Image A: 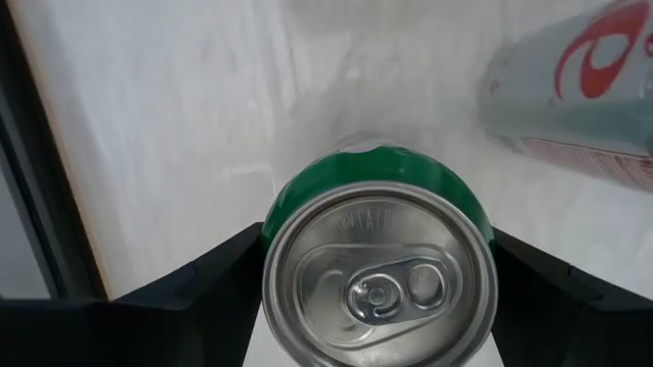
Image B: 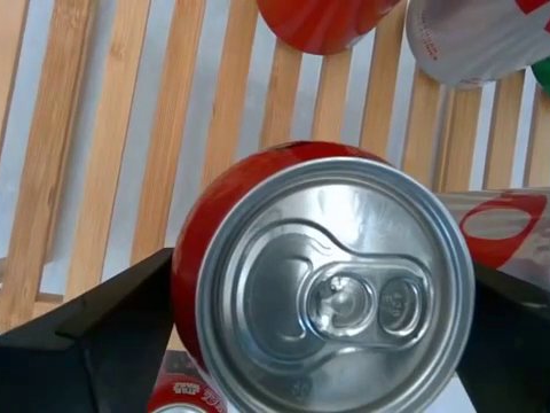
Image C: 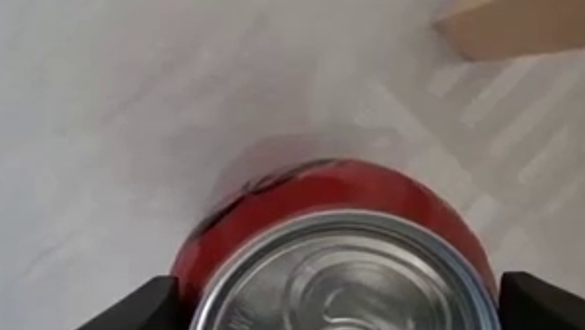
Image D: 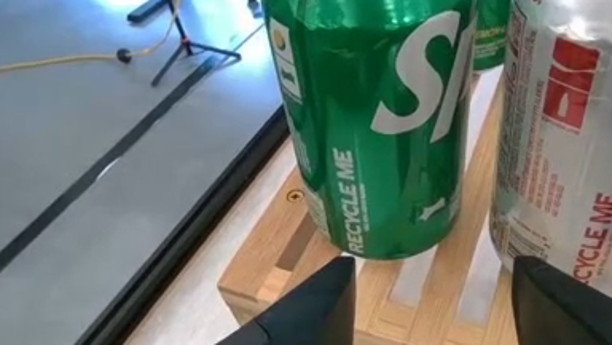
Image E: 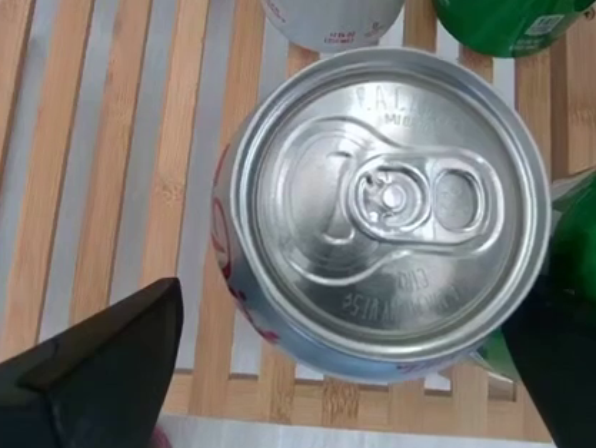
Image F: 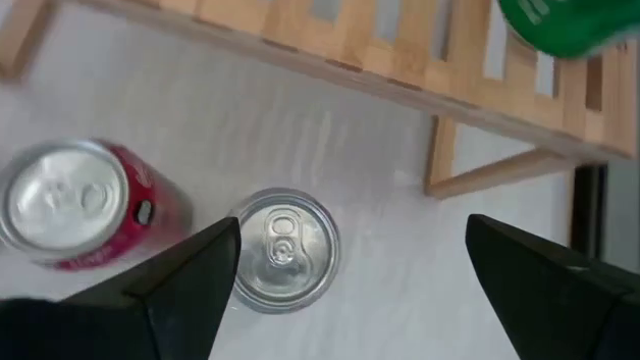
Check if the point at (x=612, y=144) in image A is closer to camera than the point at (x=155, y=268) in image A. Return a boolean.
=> True
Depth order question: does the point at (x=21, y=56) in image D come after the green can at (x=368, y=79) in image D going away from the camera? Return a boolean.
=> True
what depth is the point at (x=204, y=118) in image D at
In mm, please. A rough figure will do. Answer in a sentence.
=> I'd estimate 2117 mm.
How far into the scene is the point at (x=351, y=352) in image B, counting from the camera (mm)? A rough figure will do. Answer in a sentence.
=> It's about 75 mm away.
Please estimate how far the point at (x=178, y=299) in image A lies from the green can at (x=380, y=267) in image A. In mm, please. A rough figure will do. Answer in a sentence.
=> That's roughly 43 mm.
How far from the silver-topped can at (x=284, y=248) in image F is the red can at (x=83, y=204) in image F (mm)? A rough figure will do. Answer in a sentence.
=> They're about 90 mm apart.
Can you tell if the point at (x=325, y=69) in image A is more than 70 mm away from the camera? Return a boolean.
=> True
